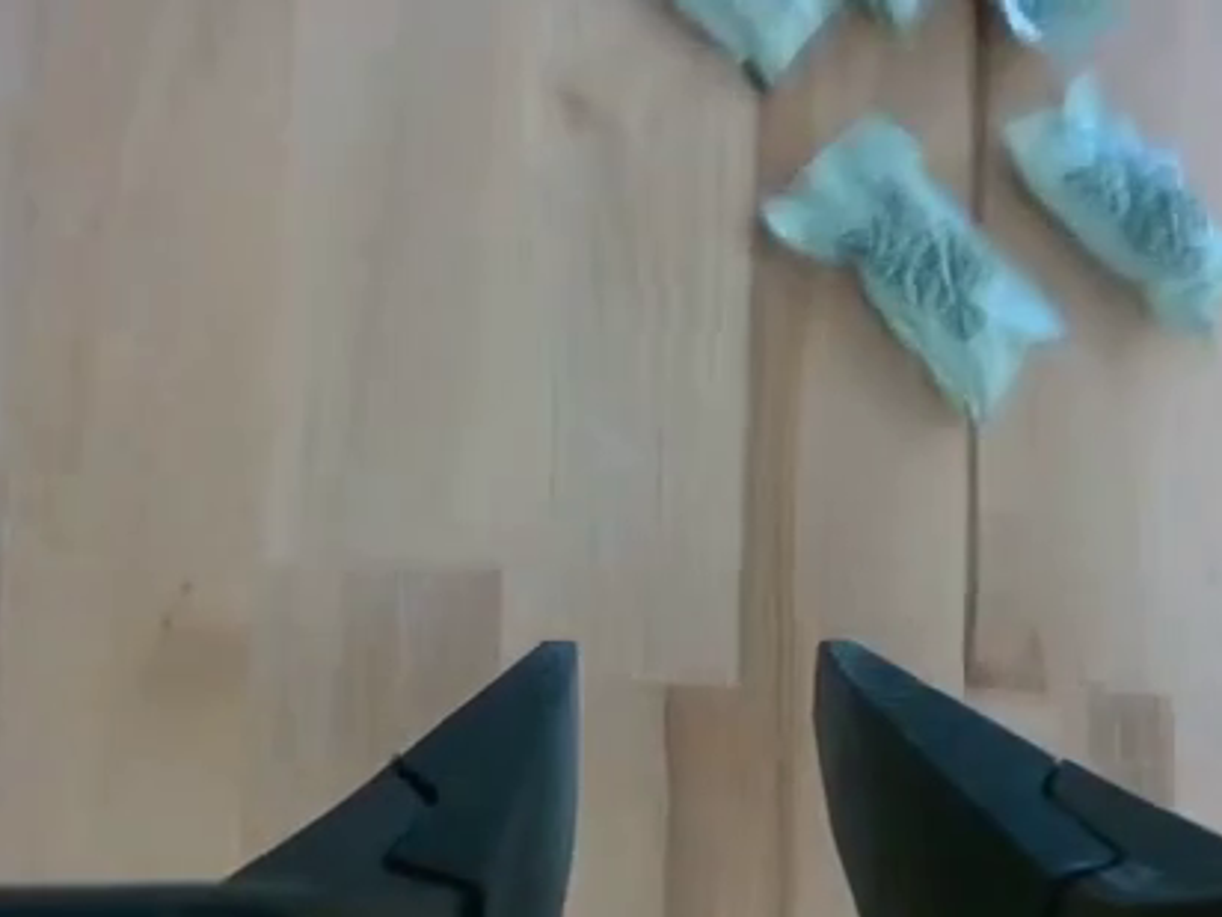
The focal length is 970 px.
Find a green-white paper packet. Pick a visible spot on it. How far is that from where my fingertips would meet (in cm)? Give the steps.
Where the fingertips would meet: at (718, 695), depth: about 10.9 cm
Green-white paper packet: at (864, 212), depth: about 18.2 cm
Forward = object depth - fingertip depth = 18.2 - 10.9 = 7.3 cm
Right of the fingertips: about 3.5 cm
Down from the fingertips: about -7.8 cm
Straight-line distance = sqrt(forward^2 + right^2 + down^2) = sqrt(7.3^2 + 3.5^2 + (-7.8)^2) = 11.2 cm
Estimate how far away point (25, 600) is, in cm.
16.7
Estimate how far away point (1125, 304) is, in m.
0.189
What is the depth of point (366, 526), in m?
0.173
